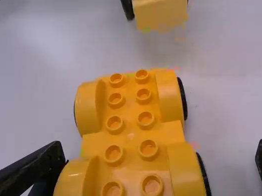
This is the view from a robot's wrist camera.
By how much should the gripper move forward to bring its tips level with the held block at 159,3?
56 mm

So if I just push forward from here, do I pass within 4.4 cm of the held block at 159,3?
No

